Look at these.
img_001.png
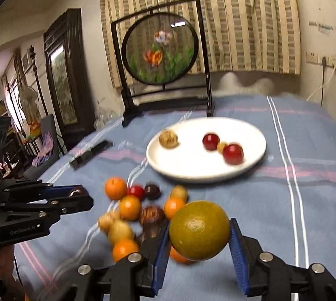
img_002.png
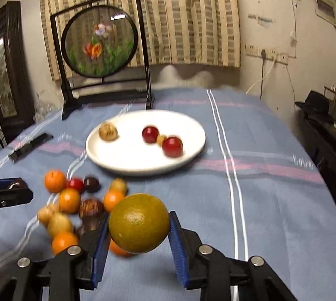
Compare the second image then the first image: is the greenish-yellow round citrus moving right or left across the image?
right
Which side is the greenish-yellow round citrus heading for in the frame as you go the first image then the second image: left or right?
left
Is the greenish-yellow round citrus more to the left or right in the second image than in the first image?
left
